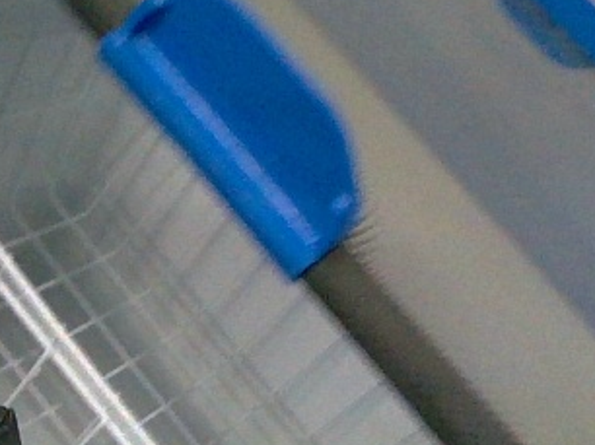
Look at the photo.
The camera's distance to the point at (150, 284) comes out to 66 cm.
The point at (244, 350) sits 65 cm from the camera.
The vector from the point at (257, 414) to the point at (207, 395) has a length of 5 cm.
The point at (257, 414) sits 65 cm from the camera.
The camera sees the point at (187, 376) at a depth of 66 cm.
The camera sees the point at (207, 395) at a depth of 66 cm.
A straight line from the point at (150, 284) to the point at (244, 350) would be 10 cm long.
